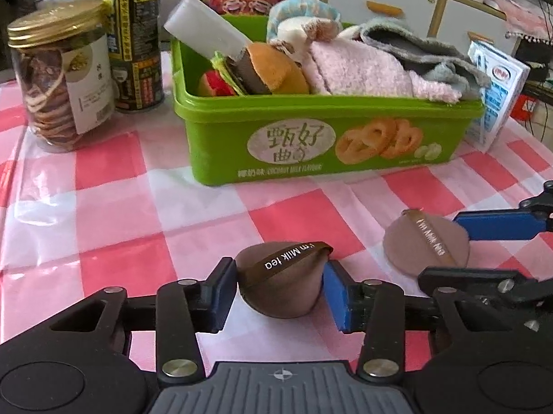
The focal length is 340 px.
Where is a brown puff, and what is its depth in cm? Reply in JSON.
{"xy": [281, 278], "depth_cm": 14.3}
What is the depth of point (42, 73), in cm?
19.2
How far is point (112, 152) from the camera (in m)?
0.242
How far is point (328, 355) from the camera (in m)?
0.151
